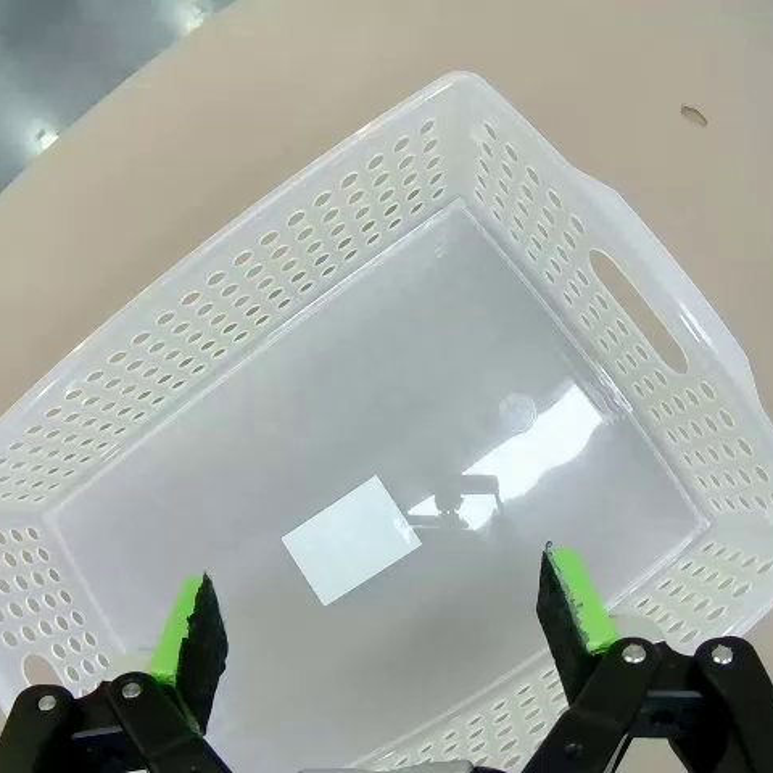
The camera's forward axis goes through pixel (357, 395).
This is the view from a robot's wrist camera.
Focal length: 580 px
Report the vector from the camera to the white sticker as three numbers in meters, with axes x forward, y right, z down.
0.241, 0.003, 0.058

